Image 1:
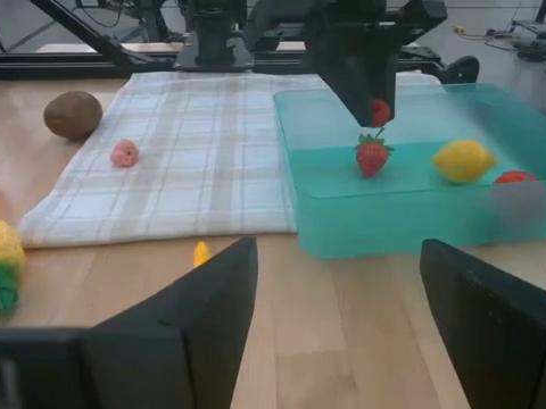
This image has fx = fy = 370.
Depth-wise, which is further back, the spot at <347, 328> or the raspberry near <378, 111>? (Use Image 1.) The raspberry near <378, 111>.
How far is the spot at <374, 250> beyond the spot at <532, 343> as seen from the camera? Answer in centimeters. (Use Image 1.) 23.0 centimeters.
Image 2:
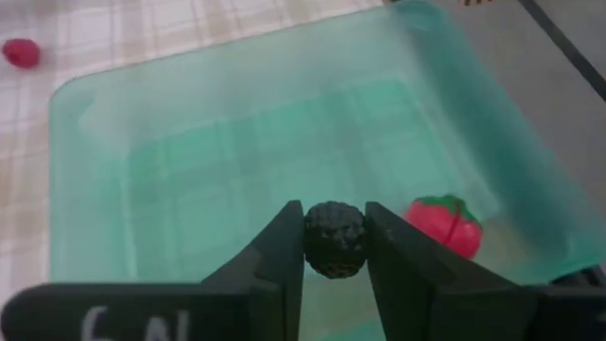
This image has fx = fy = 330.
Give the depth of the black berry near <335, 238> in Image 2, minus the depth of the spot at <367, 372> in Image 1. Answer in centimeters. -13.3 centimeters.
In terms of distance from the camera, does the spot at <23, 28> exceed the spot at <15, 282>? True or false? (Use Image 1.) True.
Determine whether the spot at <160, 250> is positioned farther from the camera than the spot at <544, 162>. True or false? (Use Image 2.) True.
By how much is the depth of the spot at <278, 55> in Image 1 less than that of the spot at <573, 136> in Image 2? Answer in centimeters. 50.4 centimeters.
